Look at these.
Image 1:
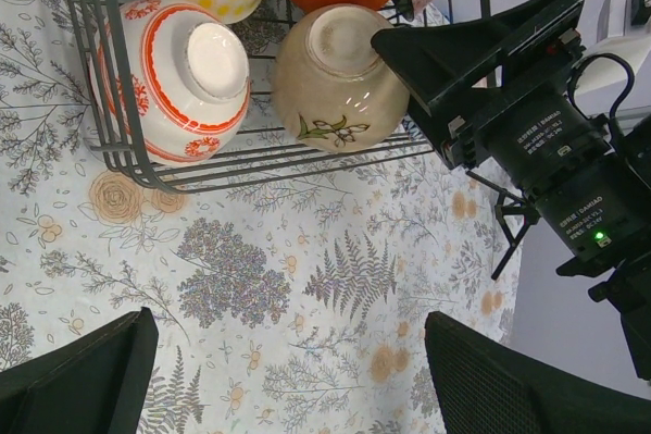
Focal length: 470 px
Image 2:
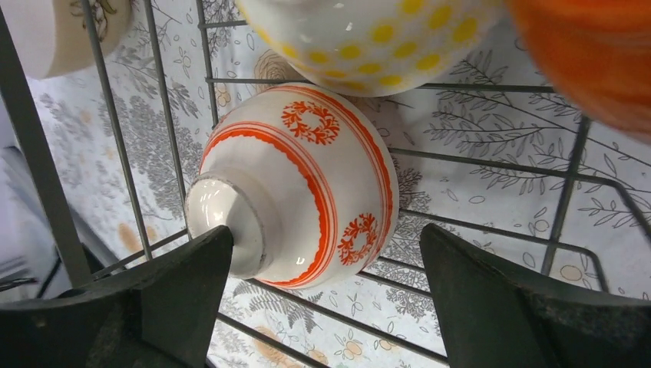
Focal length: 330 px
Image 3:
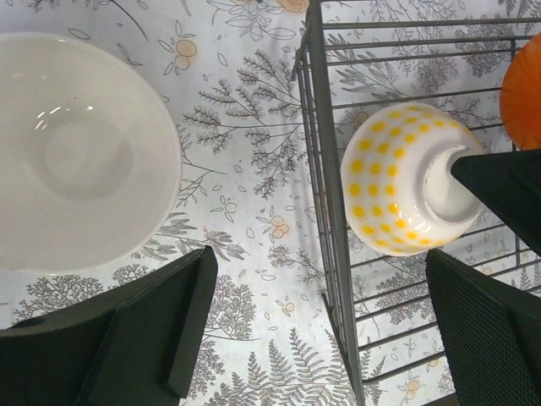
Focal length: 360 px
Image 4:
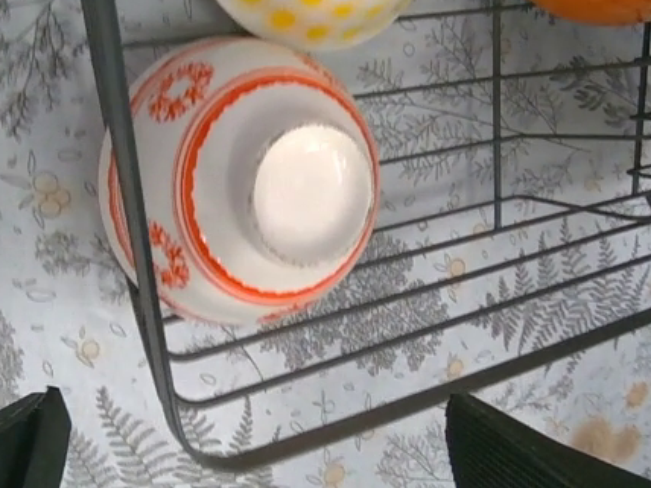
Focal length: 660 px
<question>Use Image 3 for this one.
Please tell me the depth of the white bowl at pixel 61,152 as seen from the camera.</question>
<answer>Approx. 230mm</answer>
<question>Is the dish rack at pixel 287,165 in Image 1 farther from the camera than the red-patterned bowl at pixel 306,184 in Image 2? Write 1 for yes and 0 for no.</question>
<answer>1</answer>
